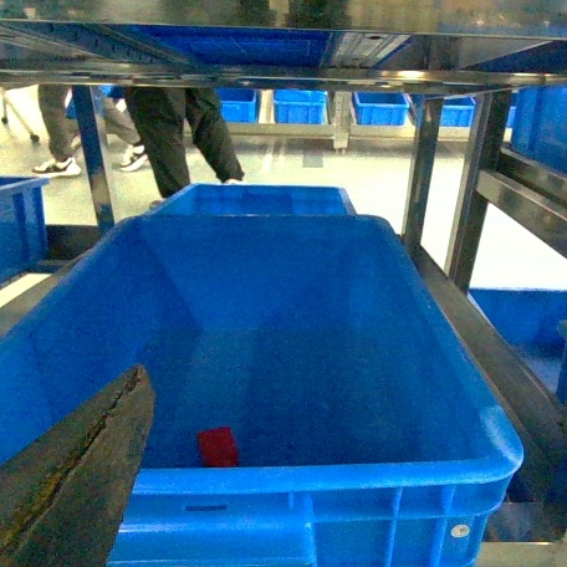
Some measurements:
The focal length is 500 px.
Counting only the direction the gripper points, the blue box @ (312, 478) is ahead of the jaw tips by 3.2 inches.
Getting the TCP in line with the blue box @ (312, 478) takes 0.3 inches to the left and 5.1 inches down.
